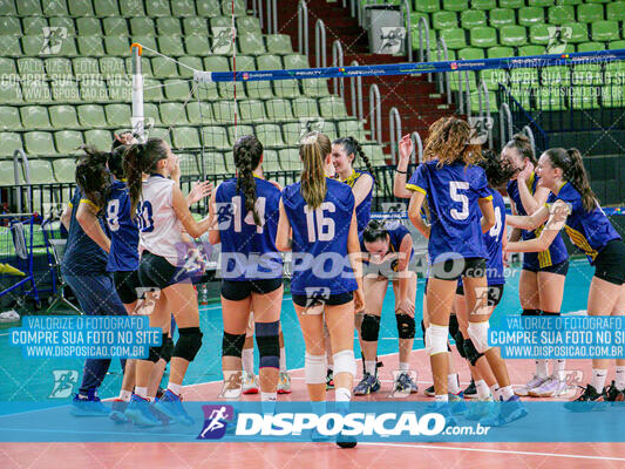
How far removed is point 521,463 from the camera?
4736mm

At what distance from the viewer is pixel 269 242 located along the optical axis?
18.6 feet

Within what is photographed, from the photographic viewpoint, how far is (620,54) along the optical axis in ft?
30.9

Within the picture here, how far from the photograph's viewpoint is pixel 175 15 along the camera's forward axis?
14780 millimetres

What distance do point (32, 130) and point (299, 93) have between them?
4.12 metres

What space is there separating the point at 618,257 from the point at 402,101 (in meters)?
9.83

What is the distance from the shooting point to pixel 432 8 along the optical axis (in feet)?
56.8

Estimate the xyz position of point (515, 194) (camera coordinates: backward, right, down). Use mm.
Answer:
(-6599, 1441, -287)

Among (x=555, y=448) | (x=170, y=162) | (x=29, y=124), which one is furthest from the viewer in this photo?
(x=29, y=124)

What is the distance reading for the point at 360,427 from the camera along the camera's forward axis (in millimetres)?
5313

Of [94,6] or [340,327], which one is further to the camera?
[94,6]

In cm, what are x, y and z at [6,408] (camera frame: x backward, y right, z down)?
(-654, -214, 122)

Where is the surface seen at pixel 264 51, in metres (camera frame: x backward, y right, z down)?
(-14.79, -0.76, -2.91)

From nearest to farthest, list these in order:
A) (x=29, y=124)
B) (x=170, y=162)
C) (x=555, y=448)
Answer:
(x=555, y=448) → (x=170, y=162) → (x=29, y=124)

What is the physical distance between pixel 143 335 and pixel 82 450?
2.67 feet

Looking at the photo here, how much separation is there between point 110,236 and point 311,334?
1808mm

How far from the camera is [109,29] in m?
13.9

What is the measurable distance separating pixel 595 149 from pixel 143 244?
10.6 metres

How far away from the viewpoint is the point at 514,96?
15060 millimetres

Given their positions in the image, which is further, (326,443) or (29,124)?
(29,124)

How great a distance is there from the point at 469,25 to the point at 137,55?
904 centimetres

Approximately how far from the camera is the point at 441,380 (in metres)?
5.58
